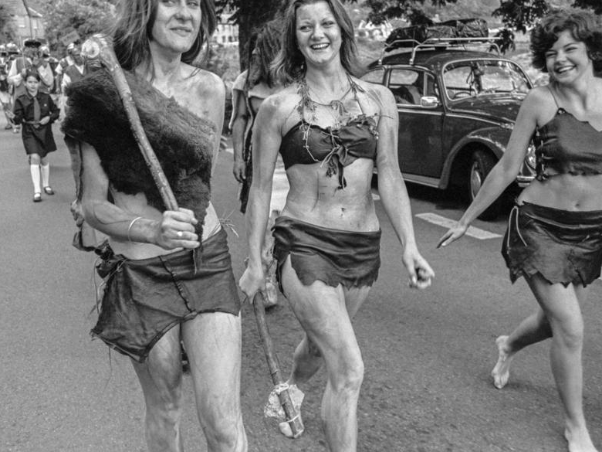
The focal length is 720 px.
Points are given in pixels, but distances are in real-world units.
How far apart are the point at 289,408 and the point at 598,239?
1.62 metres

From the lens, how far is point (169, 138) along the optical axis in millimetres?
2242

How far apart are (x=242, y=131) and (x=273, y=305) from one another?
1333 millimetres

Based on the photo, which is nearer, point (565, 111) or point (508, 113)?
point (565, 111)

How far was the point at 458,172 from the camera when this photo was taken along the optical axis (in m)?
8.72

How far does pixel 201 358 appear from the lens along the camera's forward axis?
2.37 metres

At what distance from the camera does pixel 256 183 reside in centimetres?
308

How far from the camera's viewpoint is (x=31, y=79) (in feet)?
32.6

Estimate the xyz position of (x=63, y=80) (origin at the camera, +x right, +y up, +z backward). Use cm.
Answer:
(-401, 245, -1198)

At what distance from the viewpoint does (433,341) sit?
15.3ft

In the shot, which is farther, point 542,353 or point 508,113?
point 508,113

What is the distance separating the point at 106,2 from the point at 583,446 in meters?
62.9

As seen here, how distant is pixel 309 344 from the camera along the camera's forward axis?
319cm

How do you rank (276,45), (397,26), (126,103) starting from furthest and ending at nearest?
(397,26), (276,45), (126,103)

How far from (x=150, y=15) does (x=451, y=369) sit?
9.20ft

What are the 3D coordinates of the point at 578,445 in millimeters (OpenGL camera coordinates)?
(1245, -983, -3267)

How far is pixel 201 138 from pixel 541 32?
185 cm

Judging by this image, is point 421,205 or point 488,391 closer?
point 488,391

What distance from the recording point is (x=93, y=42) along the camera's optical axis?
2.15 metres

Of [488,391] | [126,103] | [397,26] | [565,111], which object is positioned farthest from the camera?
[397,26]

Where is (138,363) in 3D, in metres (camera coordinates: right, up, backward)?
(-0.54, -0.46, -2.40)

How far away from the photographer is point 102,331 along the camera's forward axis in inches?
93.9

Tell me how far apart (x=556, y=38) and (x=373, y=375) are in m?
2.09
